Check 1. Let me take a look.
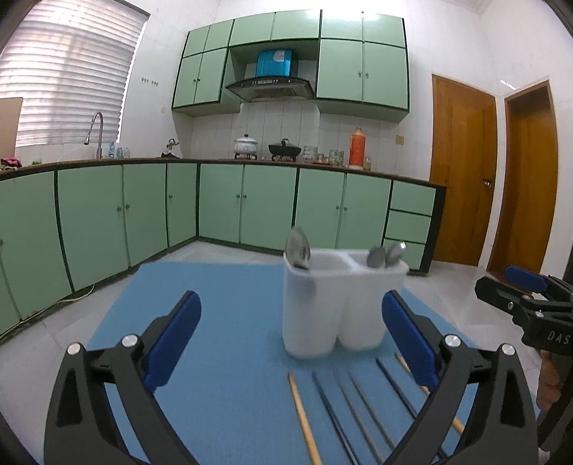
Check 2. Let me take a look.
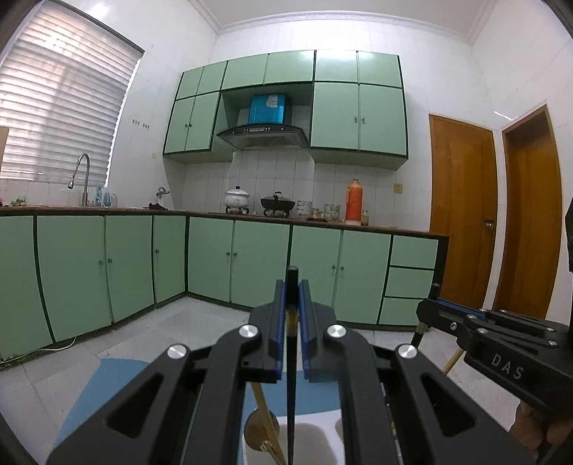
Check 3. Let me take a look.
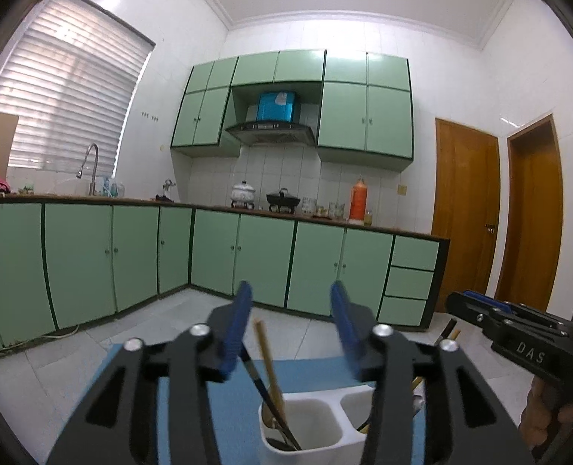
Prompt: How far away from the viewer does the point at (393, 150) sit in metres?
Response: Relative to the camera, the point at (393, 150) sits at a depth of 1.583 metres.

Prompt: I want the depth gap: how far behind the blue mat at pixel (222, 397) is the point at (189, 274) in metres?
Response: The range offset of the point at (189, 274) beyond the blue mat at pixel (222, 397) is 1.710 metres.

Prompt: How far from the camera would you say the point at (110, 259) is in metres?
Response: The point at (110, 259) sits 1.105 metres from the camera.

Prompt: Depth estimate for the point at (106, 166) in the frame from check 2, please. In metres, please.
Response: The point at (106, 166) in the frame from check 2 sits 1.441 metres from the camera.

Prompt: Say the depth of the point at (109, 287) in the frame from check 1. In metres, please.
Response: The range from the camera to the point at (109, 287) in the frame from check 1 is 1.118 metres.

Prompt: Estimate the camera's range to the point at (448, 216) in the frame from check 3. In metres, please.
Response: The z-distance from the camera to the point at (448, 216) in the frame from check 3 is 1.888 metres.

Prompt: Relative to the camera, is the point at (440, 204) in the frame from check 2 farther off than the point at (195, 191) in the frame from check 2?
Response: no

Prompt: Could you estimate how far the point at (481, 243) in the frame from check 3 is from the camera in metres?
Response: The distance from the camera to the point at (481, 243) in the frame from check 3 is 1.794 metres.

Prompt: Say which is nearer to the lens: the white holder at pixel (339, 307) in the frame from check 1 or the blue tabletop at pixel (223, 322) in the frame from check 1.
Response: Between the white holder at pixel (339, 307) in the frame from check 1 and the blue tabletop at pixel (223, 322) in the frame from check 1, the one that comes first in depth is the white holder.

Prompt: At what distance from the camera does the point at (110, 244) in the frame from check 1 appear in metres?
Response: The camera sees the point at (110, 244) in the frame from check 1 at a depth of 1.128 metres.

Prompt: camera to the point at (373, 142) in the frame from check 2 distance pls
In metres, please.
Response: The point at (373, 142) in the frame from check 2 has a depth from the camera of 1.594 metres.

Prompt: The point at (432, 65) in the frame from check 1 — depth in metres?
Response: The estimated depth of the point at (432, 65) in the frame from check 1 from the camera is 1.615 metres.

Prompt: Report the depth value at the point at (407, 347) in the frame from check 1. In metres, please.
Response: The range from the camera to the point at (407, 347) in the frame from check 1 is 0.078 metres.

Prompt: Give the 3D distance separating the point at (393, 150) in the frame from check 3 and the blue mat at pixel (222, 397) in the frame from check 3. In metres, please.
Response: In the real scene, the point at (393, 150) in the frame from check 3 and the blue mat at pixel (222, 397) in the frame from check 3 are separated by 1.835 metres, point to point.

